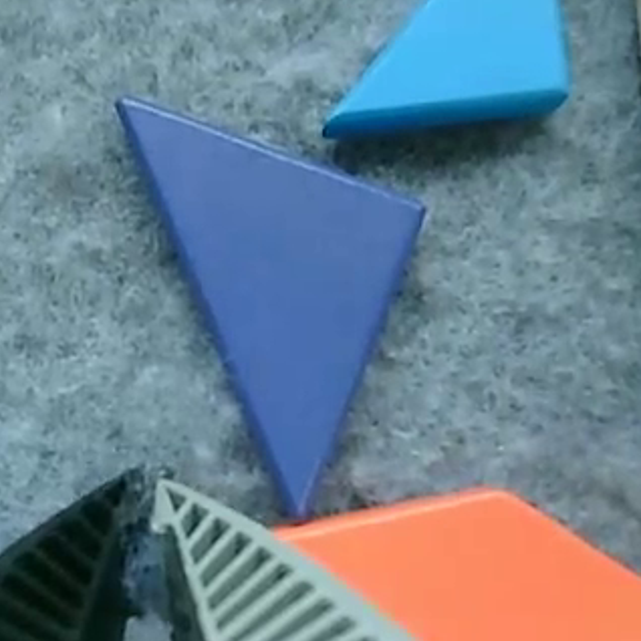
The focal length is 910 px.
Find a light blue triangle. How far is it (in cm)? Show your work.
Position in the image: (474, 31)
Endpoints: (426, 1), (557, 105)
Span in pixels = √((557 - 426)² + (105 - 1)²) = 167 px
Actual span ≈ 2.3 cm
Distance = focal length · actual span / span in pixels = 910 · 2.3 / 167 = 12.5 cm
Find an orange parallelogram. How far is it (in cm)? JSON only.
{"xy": [545, 615], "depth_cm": 11.9}
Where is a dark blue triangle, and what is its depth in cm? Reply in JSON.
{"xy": [283, 265], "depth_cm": 12.6}
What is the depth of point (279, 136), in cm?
13.8
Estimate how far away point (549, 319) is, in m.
0.132
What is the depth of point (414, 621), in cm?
12.1
